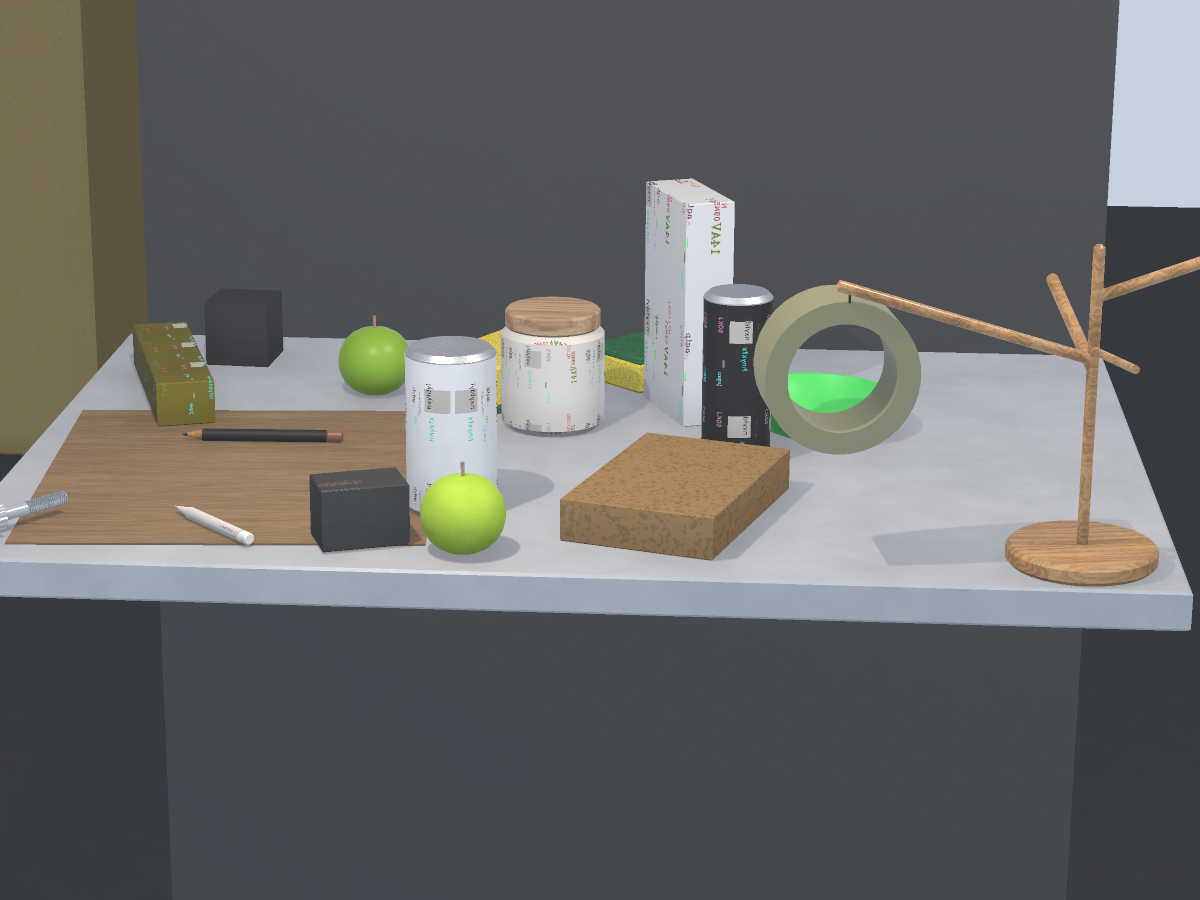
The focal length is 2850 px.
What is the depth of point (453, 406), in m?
2.03
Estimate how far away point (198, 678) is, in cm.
278.1
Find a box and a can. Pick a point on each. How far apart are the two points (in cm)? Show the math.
Box: pixel (359, 509), depth ≈ 198.3 cm
Can: pixel (449, 411), depth ≈ 202.7 cm
Gap in the image plane ≈ 9.2 cm
Depth gap = 202.7 - 198.3 = 4.4 cm
Straight-line distance = √(gap in the image plane² + depth gap²) = √(9.2² + 4.4²) = 10.2 cm
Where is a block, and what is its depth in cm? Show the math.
Location: (243, 327)
Edge pixels: (205, 327), (282, 327)
Size in the image = 282 - 205 = 77 px
Actual size ≈ 6.8 cm
Depth = focal length · actual size / size in the image = 2850 · 6.8 / 77 = 251.7 cm
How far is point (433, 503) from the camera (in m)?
1.97
